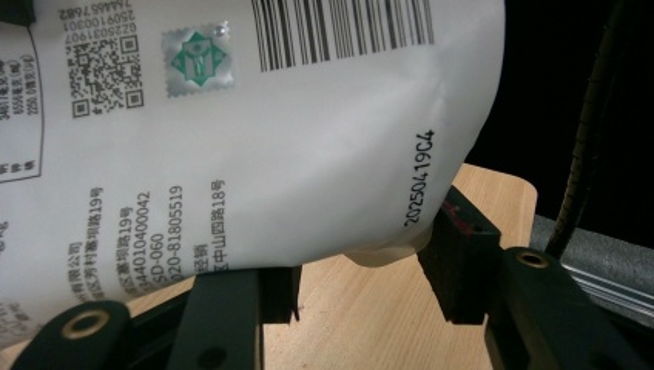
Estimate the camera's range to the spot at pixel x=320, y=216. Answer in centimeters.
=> 5.9
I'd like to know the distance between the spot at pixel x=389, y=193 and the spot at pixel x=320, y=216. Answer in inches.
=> 0.5
